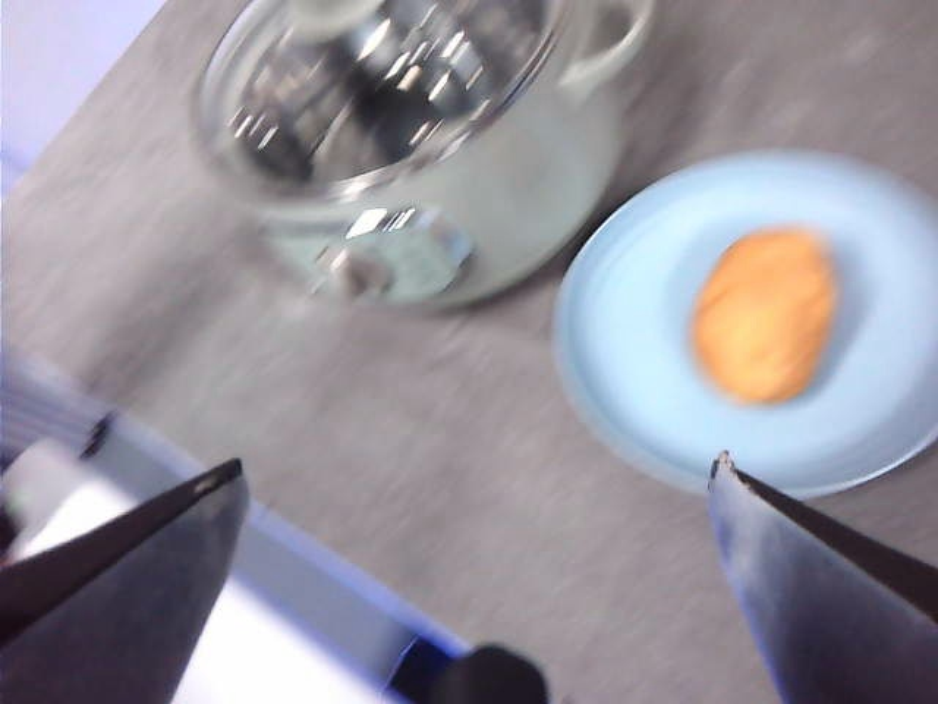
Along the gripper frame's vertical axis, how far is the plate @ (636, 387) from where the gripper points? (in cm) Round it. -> 8 centimetres down
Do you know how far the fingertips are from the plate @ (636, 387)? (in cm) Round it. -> 25 centimetres
